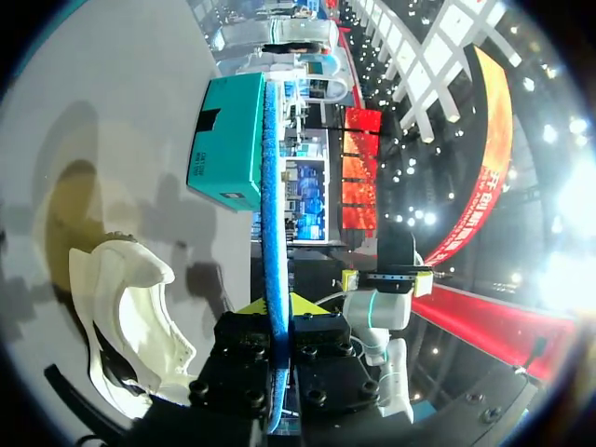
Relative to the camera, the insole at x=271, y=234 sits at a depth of 0.07m.
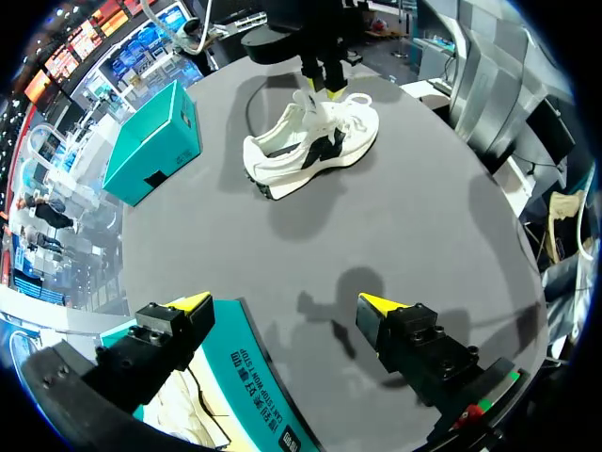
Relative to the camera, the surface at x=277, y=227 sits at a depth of 0.35m.
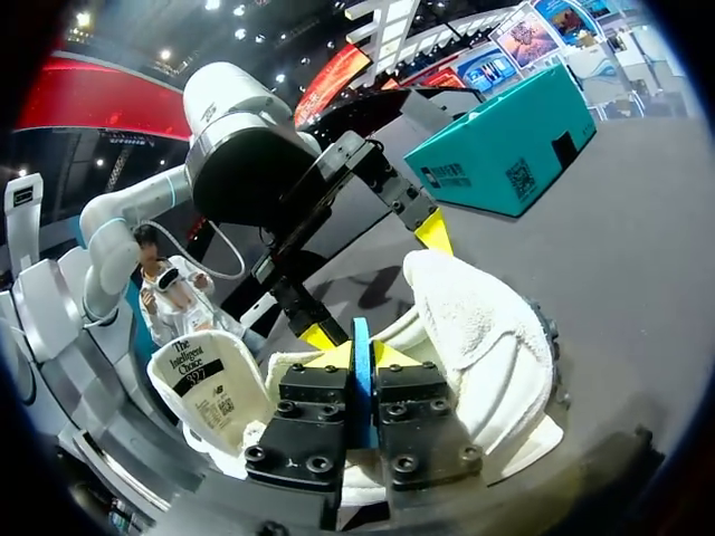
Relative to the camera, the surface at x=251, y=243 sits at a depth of 2.49m.
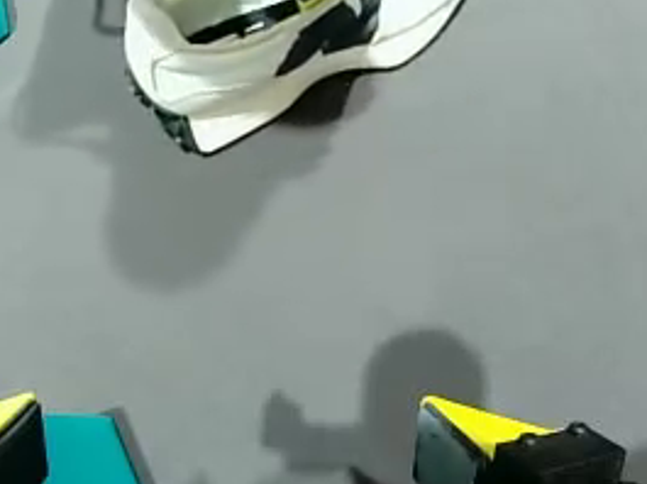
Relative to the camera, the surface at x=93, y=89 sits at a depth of 0.39m.
